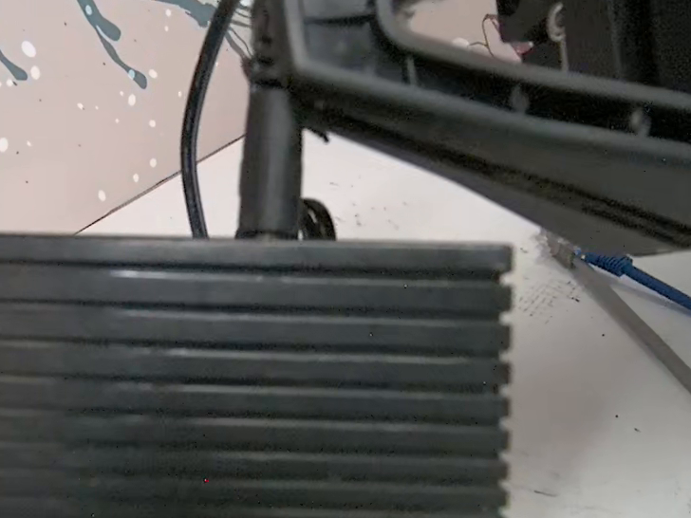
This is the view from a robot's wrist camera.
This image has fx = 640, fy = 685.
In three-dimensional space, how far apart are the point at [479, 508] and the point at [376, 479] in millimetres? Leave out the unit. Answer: 12
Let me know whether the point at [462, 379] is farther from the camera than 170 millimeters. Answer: No.
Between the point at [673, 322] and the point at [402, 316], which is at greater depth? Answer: point at [673, 322]
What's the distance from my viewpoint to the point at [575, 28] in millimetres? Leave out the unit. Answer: 123
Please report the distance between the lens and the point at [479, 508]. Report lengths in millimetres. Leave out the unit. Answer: 74
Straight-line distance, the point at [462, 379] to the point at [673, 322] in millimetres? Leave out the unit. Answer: 347
